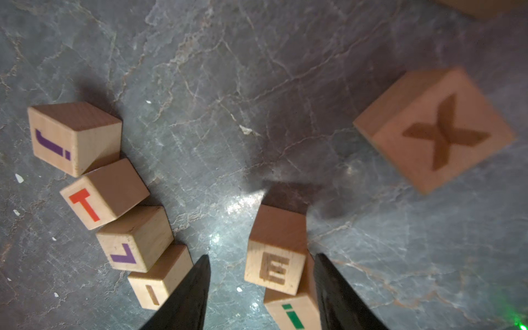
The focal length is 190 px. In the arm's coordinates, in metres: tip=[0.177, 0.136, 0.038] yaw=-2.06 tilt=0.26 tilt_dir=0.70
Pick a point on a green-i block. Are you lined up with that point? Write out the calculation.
Green-i block: at (292, 313)
Going straight down, the gripper lands at: (264, 262)
Offset right in the image ≈ 0.017 m
Offset up in the image ≈ -0.034 m
Image right, in the arm's axes = (cos(yaw), sin(yaw)) = (cos(-2.06), sin(-2.06)) = (-0.470, -0.883)
Image up, in the arm's axes = (-sin(yaw), cos(yaw)) = (0.883, -0.470)
Move = offset right × image right + offset up × image up = 0.017 × (-0.470, -0.883) + (-0.034) × (0.883, -0.470) = (-0.038, 0.001) m
New position = tip + move = (0.177, 0.136) + (-0.038, 0.001) = (0.139, 0.137) m
Length of the move = √((-0.038)² + 0.001²) = 0.038 m
Lined up (within 0.02 m)? 0.038 ≥ 0.02, so no
